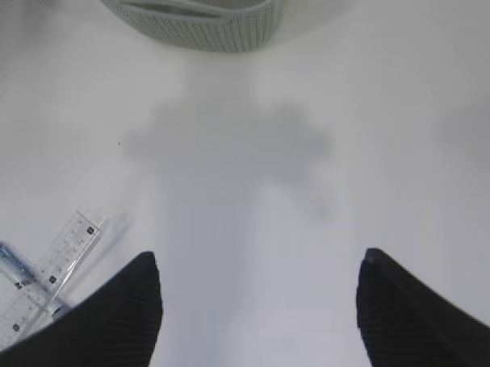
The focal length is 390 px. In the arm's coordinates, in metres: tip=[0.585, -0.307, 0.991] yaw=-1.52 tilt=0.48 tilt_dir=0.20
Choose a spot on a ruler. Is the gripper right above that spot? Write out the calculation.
Ruler: pixel (35, 306)
Going straight down, the gripper lands at: (270, 220)
Error right in the image ≈ -0.183 m
Error up in the image ≈ -0.064 m
Image right, in the arm's axes = (cos(yaw), sin(yaw)) = (cos(-1.52), sin(-1.52)) = (0.051, -0.999)
Image up, in the arm's axes = (-sin(yaw), cos(yaw)) = (0.999, 0.051)
Move = error right × image right + error up × image up = -0.183 × (0.051, -0.999) + (-0.064) × (0.999, 0.051) = (-0.073, 0.180) m
Goal = tip + move = (0.585, -0.307) + (-0.073, 0.180) = (0.512, -0.127) m
Length of the move = √((-0.073)² + 0.180²) = 0.194 m
Lined up (within 0.02 m)? 0.194 ≥ 0.02, so no
